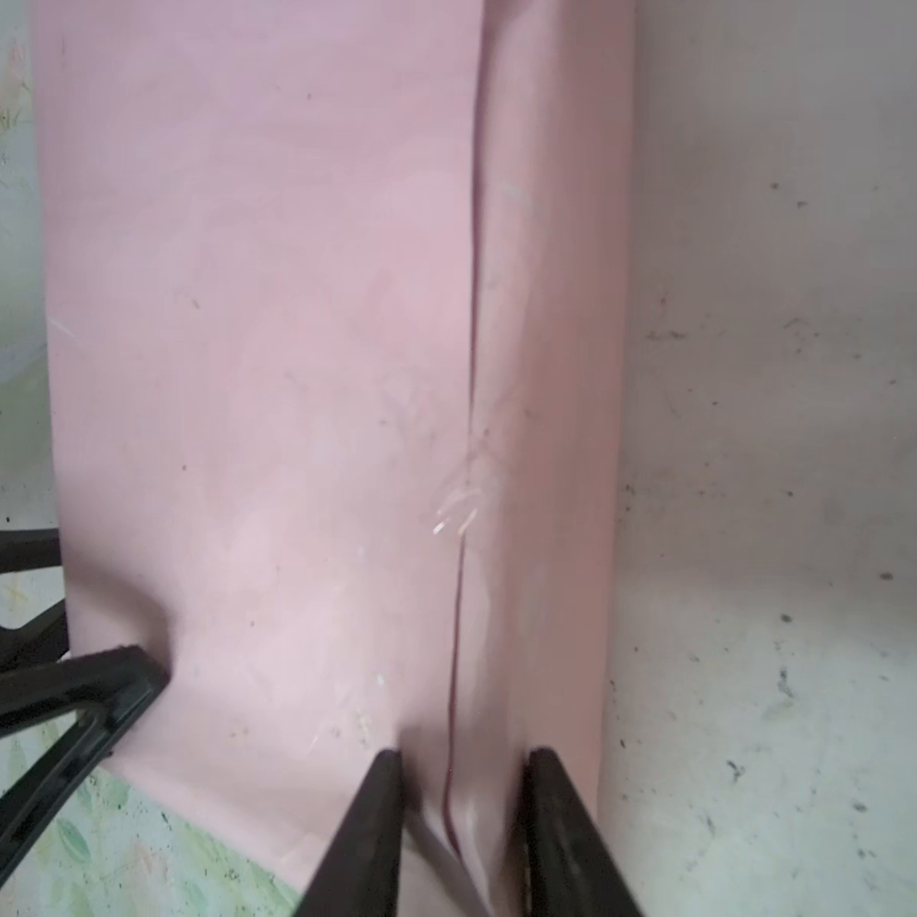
where's the paper located at x=337, y=398 from the tool tip, lateral vertical and depth
I need it in centimetres. Just the number. Count left and down and forward as positive.

(2.2, -5.9, 2.9)

